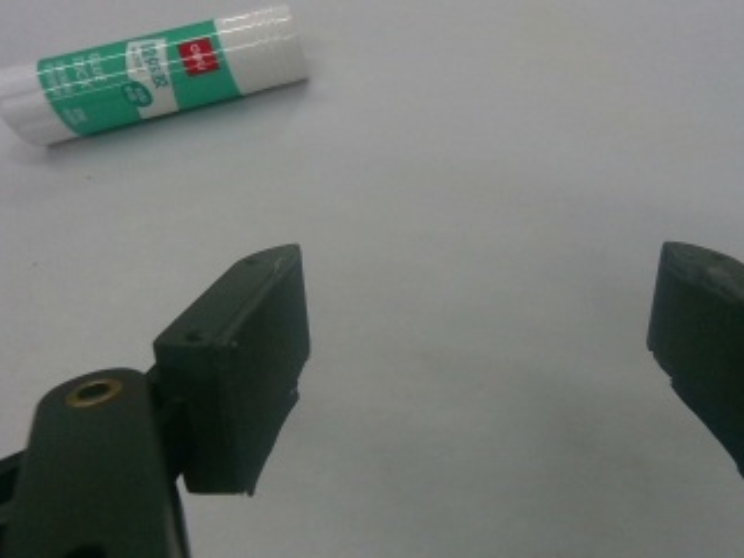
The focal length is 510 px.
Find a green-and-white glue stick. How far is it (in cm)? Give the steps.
Location: (142, 73)
Endpoints: (0, 113), (298, 38)
Apparent span = sqrt((298 - 0)**2 + (113 - 38)**2) = 307 px
Physical span ~ 9.6 cm
Distance from the camera = focal length * physical span / apparent span = 510 * 9.6 / 307 = 15.9 cm
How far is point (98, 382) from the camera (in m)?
0.066
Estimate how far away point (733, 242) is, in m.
0.148
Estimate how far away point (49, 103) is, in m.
0.160
